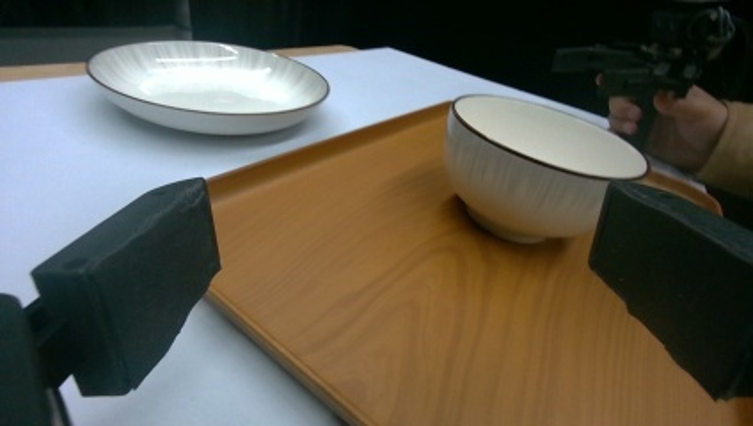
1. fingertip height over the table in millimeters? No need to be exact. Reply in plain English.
The drop is 76 mm.
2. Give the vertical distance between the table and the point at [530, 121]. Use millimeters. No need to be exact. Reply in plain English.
It's 57 mm up.
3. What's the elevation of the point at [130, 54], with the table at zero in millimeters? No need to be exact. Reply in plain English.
It's 26 mm up.
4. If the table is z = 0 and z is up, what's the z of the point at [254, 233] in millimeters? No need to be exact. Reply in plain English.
It's 0 mm up.
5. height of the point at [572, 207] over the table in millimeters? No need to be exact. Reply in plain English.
Its height is 48 mm.
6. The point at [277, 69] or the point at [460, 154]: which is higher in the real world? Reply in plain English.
It's the point at [460, 154].
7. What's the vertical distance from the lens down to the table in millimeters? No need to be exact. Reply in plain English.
It's 129 mm up.
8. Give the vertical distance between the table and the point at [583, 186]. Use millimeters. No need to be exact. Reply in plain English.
Its height is 61 mm.
